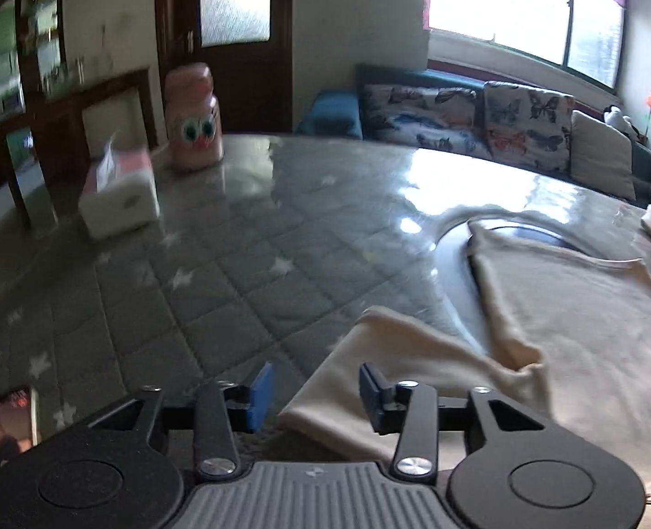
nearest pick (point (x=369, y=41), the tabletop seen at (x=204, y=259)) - The tabletop seen at (x=204, y=259)
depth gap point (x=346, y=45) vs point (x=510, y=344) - 55.5in
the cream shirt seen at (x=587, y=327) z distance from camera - 9.5in
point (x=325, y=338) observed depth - 9.0in
